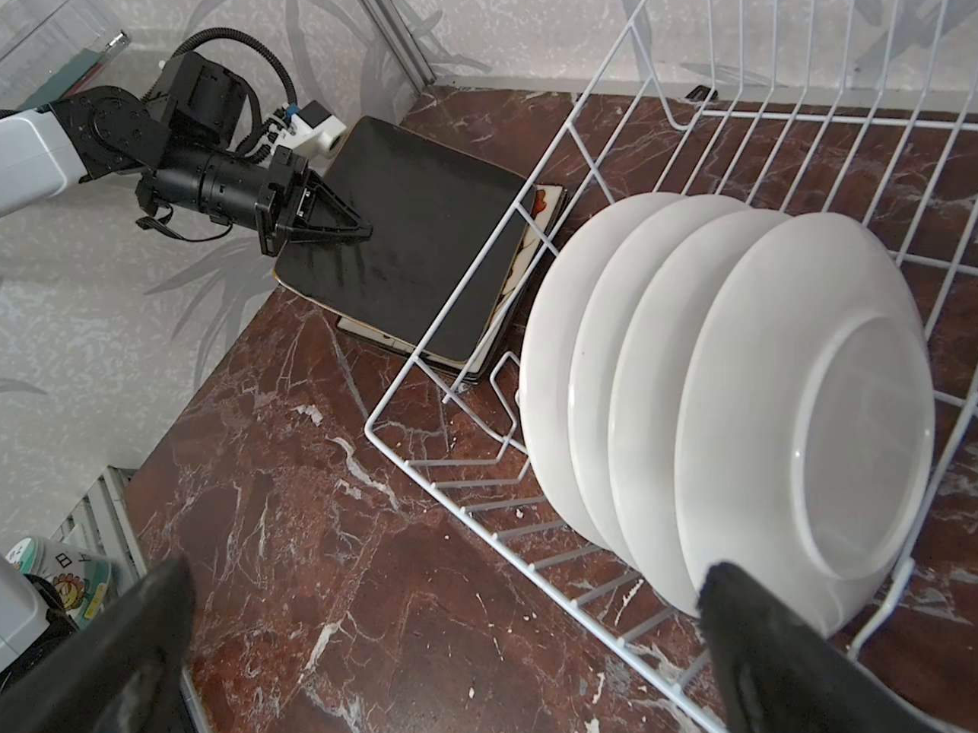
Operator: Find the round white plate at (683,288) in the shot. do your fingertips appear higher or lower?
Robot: In the shot, the fingertips appear lower than the round white plate at (683,288).
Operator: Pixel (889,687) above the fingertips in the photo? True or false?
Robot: False.
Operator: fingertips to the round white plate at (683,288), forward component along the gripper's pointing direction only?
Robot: 0.14 meters from the fingertips.
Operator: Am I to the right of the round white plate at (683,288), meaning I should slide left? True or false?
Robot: false
